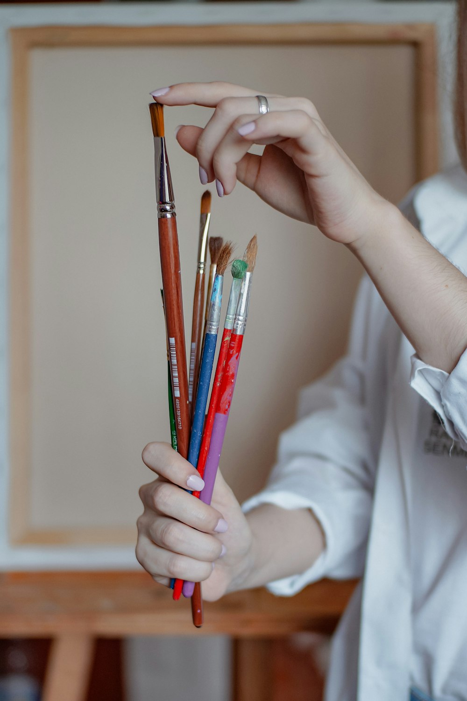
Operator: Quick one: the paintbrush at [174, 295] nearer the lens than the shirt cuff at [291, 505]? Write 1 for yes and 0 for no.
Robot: 1
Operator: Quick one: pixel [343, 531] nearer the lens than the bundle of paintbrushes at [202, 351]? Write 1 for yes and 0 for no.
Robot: 0
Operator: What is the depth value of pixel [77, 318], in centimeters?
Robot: 88.8 cm.
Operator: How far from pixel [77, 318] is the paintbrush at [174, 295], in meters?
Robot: 0.432 m.
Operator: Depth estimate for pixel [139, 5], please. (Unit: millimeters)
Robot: 866 mm.
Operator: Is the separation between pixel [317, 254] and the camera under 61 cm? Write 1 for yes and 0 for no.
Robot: 0
